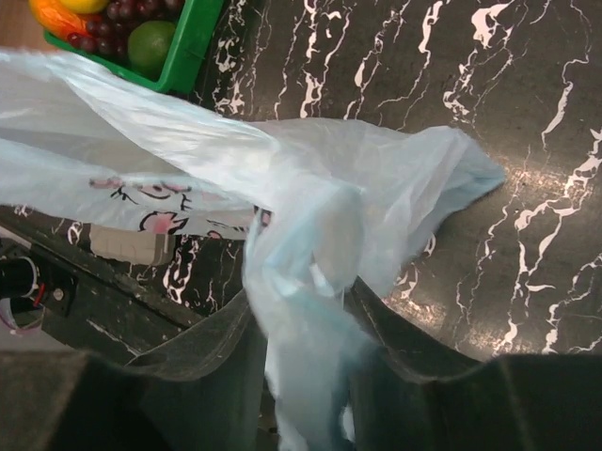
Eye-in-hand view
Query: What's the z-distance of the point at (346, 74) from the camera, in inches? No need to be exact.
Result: 18
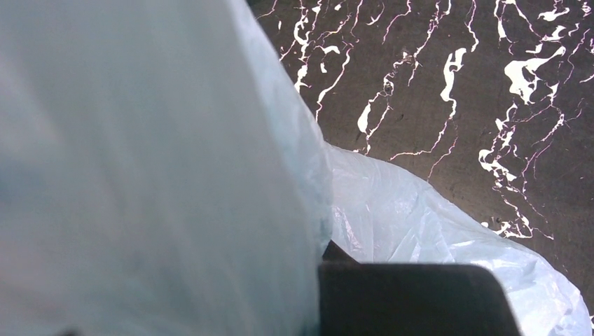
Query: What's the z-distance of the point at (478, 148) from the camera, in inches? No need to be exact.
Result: 9
